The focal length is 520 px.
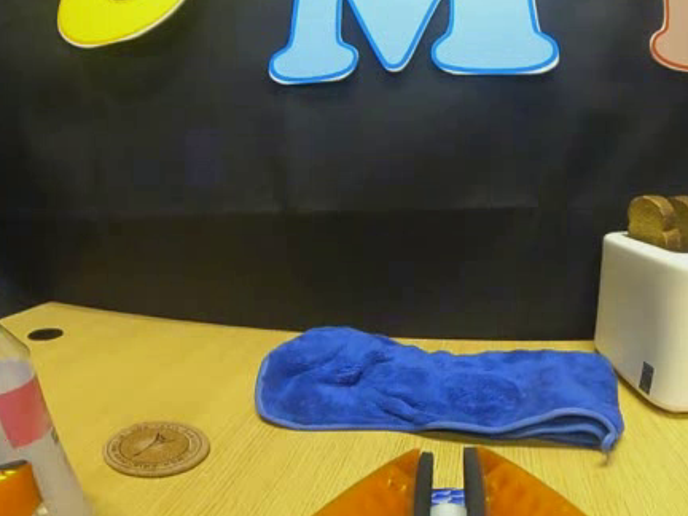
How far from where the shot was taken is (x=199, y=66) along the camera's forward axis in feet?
2.089

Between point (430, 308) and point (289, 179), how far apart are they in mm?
261

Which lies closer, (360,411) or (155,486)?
(155,486)

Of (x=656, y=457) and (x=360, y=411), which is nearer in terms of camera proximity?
(x=656, y=457)

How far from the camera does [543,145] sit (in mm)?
562

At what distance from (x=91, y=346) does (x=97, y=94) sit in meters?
0.414

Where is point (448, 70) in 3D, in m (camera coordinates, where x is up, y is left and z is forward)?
(0.258, -0.120, 0.567)

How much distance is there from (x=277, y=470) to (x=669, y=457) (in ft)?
1.010

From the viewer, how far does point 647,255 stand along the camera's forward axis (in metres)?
0.417

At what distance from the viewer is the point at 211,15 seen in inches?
24.41

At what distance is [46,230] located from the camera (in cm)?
74.4

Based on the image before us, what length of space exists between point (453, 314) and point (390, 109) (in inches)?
11.96

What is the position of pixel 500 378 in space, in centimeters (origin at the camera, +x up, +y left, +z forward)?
(-13.2, -14.5, 45.2)

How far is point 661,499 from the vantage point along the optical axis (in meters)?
0.260

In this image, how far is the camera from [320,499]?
321mm

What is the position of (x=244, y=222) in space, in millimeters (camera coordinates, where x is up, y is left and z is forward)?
(53, 134, 667)

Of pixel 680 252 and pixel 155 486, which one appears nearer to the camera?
pixel 155 486

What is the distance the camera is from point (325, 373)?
489mm

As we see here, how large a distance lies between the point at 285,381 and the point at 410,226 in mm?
267

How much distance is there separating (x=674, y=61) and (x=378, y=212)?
45.2 centimetres

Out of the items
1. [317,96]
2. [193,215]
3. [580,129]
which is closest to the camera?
[580,129]

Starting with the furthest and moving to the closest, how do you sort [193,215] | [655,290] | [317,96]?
[193,215], [317,96], [655,290]

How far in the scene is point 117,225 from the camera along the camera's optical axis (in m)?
0.717
